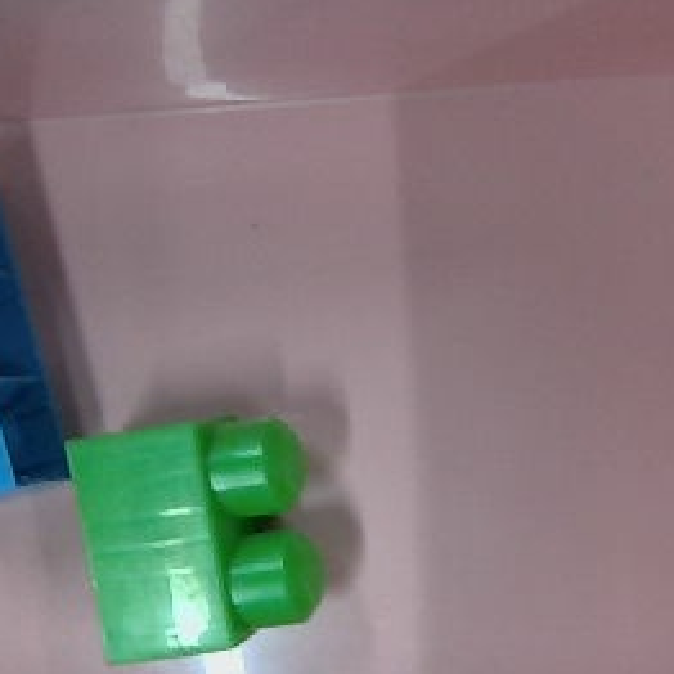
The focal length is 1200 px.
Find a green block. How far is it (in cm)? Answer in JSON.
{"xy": [178, 497], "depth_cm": 32.2}
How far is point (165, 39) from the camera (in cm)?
29.0
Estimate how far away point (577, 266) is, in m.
0.33
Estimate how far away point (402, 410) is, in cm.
34.6
